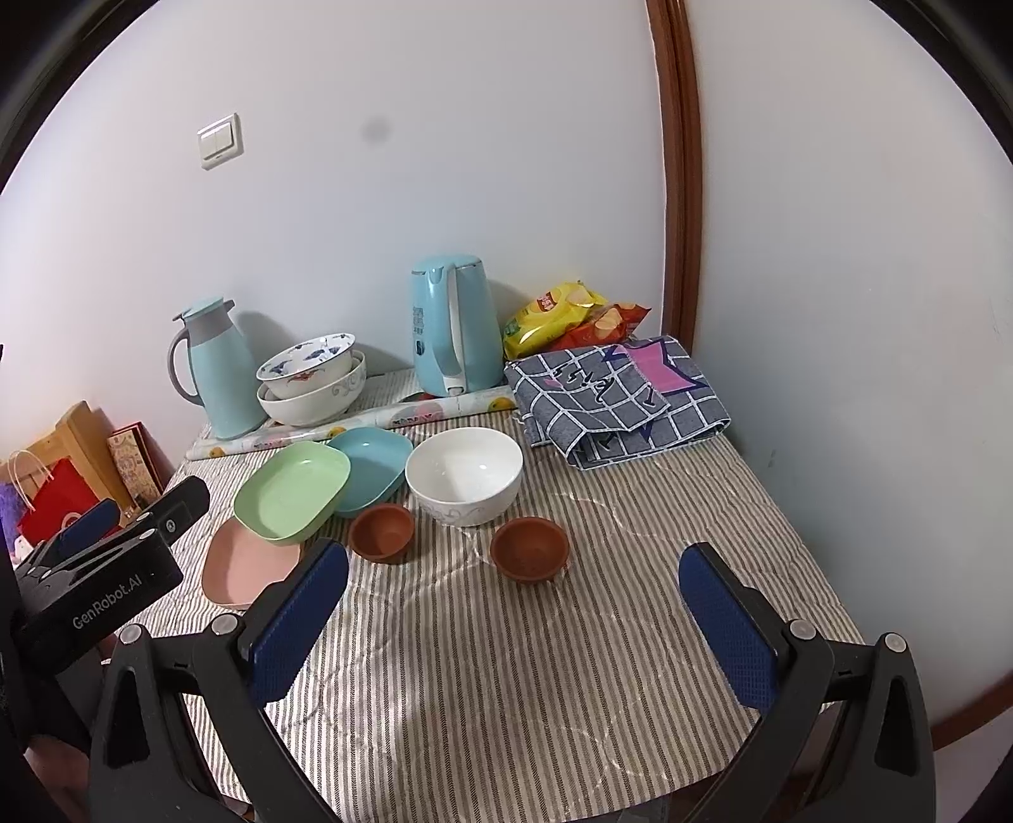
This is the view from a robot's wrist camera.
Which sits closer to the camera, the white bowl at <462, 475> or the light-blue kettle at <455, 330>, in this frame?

The white bowl

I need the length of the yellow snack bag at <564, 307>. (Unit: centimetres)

16.7 cm

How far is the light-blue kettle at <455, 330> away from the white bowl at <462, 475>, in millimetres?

206 mm

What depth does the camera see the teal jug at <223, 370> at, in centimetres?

51.5 cm

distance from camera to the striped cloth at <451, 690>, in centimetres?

26.4 cm

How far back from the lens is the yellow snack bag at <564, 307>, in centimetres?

60.0 cm

